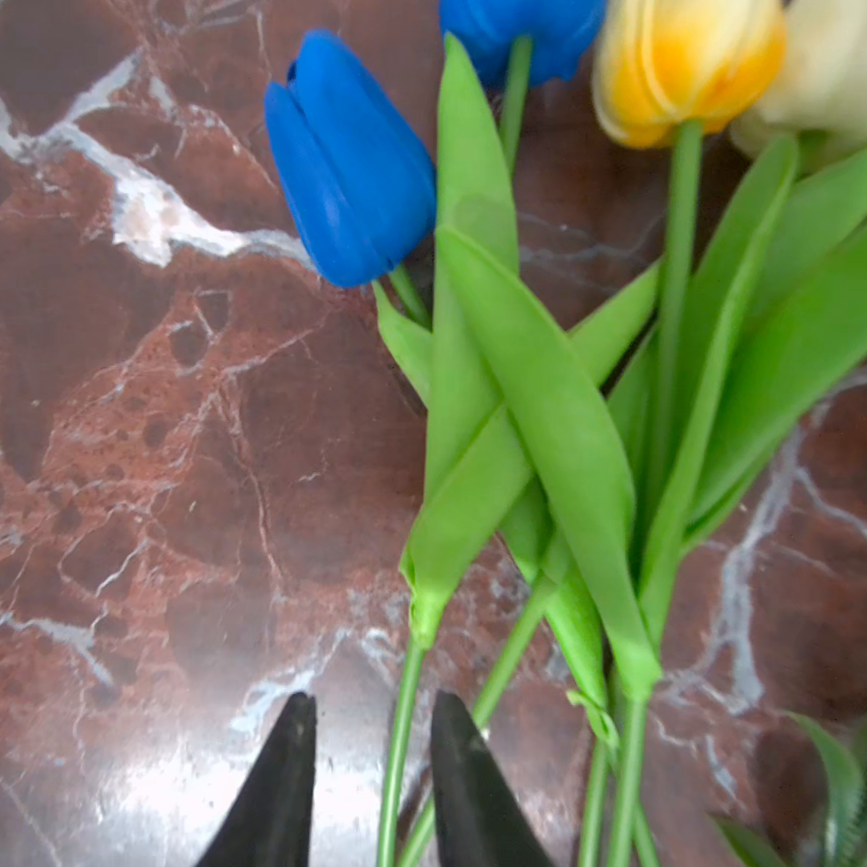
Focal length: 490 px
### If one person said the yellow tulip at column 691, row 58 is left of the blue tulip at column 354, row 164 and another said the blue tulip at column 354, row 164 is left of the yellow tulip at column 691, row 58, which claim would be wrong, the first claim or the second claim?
the first claim

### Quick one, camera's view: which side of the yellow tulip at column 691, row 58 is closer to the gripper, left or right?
left

